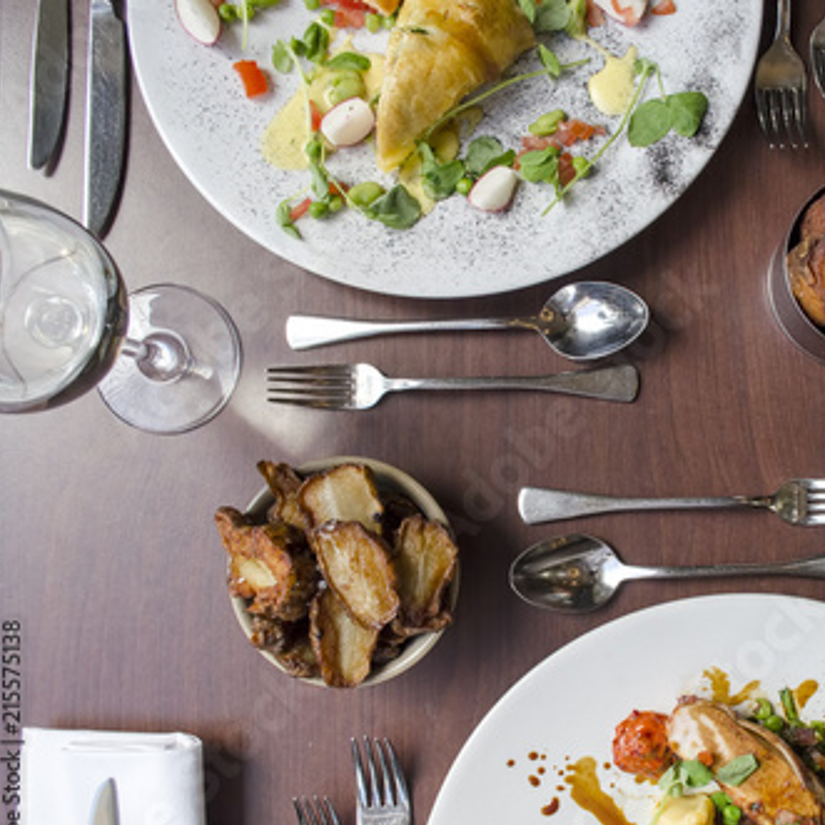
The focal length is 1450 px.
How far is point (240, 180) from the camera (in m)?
0.700
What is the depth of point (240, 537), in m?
0.655
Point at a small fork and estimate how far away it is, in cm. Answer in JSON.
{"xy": [380, 385], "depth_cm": 71.6}
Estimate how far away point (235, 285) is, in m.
0.727
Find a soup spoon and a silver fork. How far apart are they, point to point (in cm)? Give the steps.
Soup spoon: at (557, 322), depth ≈ 72.0 cm
Silver fork: at (781, 502), depth ≈ 72.2 cm
Gap across the image ≈ 14.3 cm
Depth gap = 72.2 - 72.0 = 0.2 cm
Total distance = sqrt(gap across the image^2 + depth gap^2) = sqrt(14.3^2 + 0.2^2) = 14.3 cm
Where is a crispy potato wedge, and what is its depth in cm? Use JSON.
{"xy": [424, 572], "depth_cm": 66.2}
